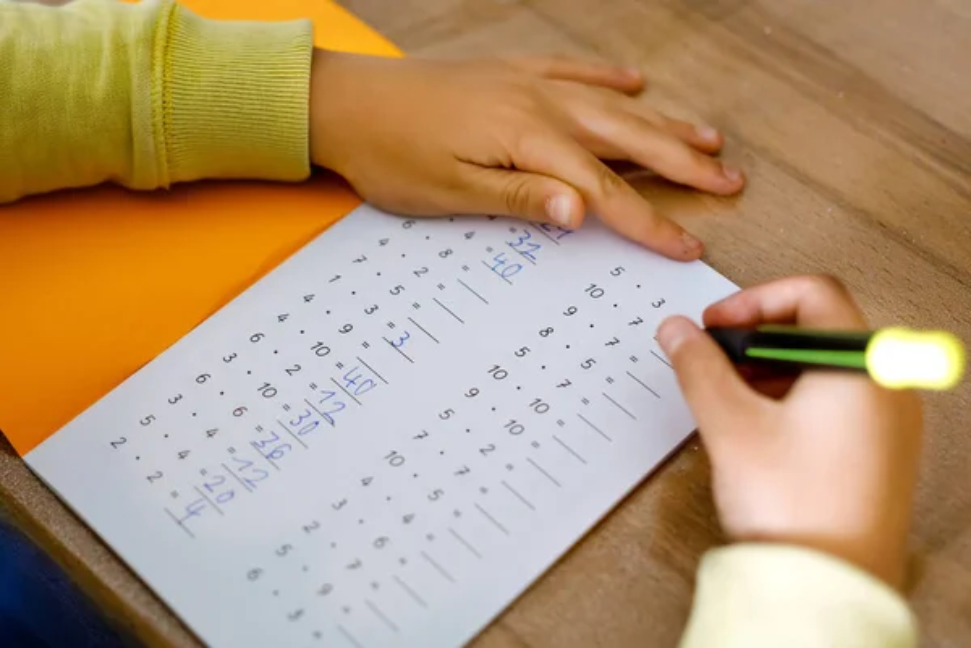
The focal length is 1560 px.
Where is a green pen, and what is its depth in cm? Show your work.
Location: (853, 353)
Endpoints: (708, 331), (963, 363)
Size in pixels = sqrt((963 - 708)^2 + (363 - 331)^2) = 257 px
True size ≈ 8.5 cm
Depth = focal length * true size / size in pixels = 1560 * 8.5 / 257 = 51.6 cm
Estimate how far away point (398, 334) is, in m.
0.608
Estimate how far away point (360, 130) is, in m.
0.657
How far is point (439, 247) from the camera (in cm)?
64.0
